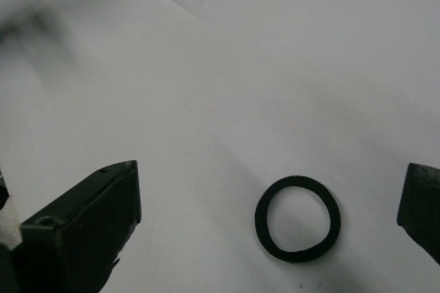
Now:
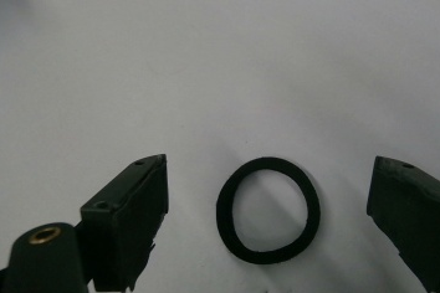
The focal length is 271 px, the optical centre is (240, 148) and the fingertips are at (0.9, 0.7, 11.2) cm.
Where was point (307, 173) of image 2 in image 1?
[327, 187]
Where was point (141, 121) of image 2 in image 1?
[180, 150]
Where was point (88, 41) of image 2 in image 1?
[128, 85]
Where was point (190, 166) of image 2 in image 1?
[228, 186]
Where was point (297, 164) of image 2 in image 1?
[319, 180]
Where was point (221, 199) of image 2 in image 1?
[259, 211]
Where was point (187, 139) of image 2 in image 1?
[222, 164]
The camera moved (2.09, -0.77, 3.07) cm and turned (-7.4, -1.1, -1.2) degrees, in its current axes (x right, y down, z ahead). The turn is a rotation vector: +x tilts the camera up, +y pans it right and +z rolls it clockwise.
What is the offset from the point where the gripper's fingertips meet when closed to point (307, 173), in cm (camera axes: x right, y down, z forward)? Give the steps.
Same point in image 1: (327, 187)
Lens distortion: small
With the camera's turn undone = (327, 187) rotated by (7.4, 1.1, 1.2) degrees = (331, 154)
Disparity in x = 331 - 307 = 24 px
Pixels from centre = 331 - 240 = 91 px
Depth = (focal length * move right - pixels from centre * move ahead) / disparity = (271 * 2.09 - 91 * 3.07) / 24 = (566.39 - 279.37) / 24 = 287.02 / 24 = 12.0 cm
Right of the camera = (x - centre x) * depth / focal length = (307 - 240) * 12.0 / 271 = 3.0 cm
Down from the camera = (y - centre y) * depth / focal length = (173 - 148) * 12.0 / 271 = 1.1 cm
From the fingertips = (right, down, depth) - fingertips = (3.0, 1.1, 12.0) - (0.9, 0.7, 11.2) = (2.1, 0.4, 0.8) cm
Between the fingers? maybe
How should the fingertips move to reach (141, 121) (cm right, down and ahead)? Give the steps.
Same point in image 1: (180, 150)
Lens distortion: small
With the camera's turn undone = (180, 150) rotated by (7.4, 1.1, 1.2) degrees = (185, 114)
Disparity in x = 185 - 141 = 44 px
Pixels from centre = 185 - 240 = -55 px
Depth = (focal length * move right - pixels from centre * move ahead) / disparity = (271 * 2.09 - (-55) * 3.07) / 44 = (566.39 - (-168.85)) / 44 = 735.24 / 44 = 16.7 cm
Right of the camera = (x - centre x) * depth / focal length = (141 - 240) * 16.7 / 271 = -6.1 cm
Down from the camera = (y - centre y) * depth / focal length = (121 - 148) * 16.7 / 271 = -1.7 cm
From the fingertips = (right, down, depth) - fingertips = (-6.1, -1.7, 16.7) - (0.9, 0.7, 11.2) = (-7.0, -2.4, 5.5) cm
Between the fingers? no
